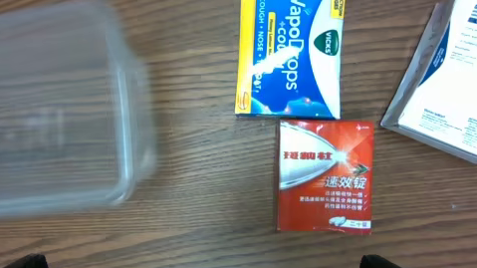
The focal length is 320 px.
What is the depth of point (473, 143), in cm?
22.5
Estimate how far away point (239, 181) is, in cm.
29.1
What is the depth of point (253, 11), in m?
0.255
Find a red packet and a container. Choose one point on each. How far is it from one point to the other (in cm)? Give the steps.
Red packet: pixel (326, 148), depth ≈ 24.7 cm
Container: pixel (18, 85), depth ≈ 32.2 cm
Offset across the image ≈ 28.6 cm
Depth offset = 32.2 - 24.7 = 7.5 cm
Distance = √(offset across the image² + depth offset²) = √(28.6² + 7.5²) = 29.6 cm
